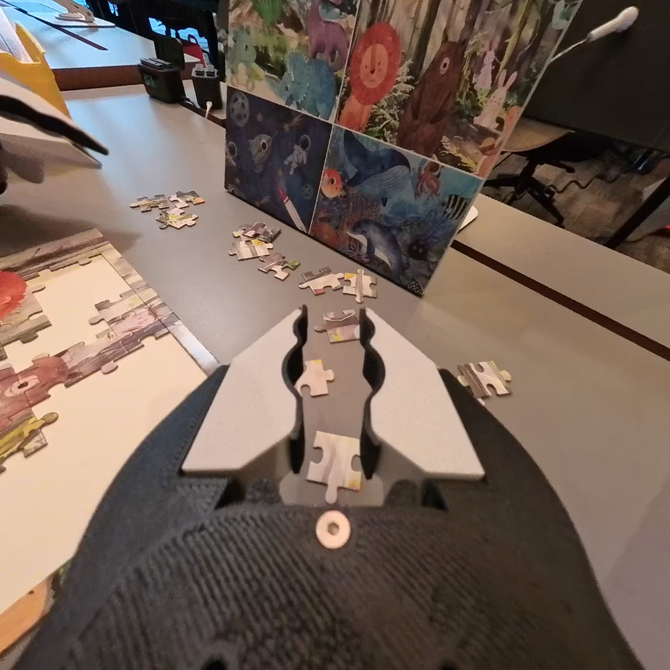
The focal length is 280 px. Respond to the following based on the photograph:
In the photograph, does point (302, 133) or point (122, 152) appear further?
point (122, 152)

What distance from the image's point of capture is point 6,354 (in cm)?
20.9

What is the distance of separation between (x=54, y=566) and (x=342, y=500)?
0.149 meters

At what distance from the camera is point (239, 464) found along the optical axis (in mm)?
64

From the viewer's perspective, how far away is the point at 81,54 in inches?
25.12

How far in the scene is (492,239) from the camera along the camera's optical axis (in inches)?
14.65

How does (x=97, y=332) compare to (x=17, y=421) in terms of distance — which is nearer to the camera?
(x=17, y=421)

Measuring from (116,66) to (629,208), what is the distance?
123.45 inches

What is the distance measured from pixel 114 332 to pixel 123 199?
221 millimetres

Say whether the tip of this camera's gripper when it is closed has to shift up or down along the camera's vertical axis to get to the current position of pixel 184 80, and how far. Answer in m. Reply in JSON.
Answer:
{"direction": "up", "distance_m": 0.605}

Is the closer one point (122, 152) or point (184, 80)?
point (122, 152)

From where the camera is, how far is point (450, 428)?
0.239 feet

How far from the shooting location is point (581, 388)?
23.8 cm

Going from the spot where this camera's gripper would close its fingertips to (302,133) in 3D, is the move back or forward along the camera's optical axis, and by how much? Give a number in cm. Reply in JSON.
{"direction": "forward", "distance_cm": 13.8}

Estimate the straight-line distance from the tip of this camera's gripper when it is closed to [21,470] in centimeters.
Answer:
20.6

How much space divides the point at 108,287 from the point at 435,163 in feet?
1.017

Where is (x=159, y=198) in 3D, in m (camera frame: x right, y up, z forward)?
(-0.222, 0.173, 0.356)

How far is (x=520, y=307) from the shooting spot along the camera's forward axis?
29.4 centimetres

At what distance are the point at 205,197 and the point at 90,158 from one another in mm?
118

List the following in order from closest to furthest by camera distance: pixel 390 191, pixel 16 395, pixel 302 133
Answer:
1. pixel 16 395
2. pixel 390 191
3. pixel 302 133

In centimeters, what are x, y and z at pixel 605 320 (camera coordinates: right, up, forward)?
(28.4, 1.6, 29.4)

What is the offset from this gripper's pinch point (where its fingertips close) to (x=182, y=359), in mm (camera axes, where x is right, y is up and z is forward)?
(-119, -34, 67)

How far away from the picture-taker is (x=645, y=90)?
184mm

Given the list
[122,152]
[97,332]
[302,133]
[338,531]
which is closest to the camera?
[338,531]

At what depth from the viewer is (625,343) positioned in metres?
0.276

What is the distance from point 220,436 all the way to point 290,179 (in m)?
0.321

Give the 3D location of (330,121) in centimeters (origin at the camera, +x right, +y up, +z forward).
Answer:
(-0.4, 20.6, 27.1)
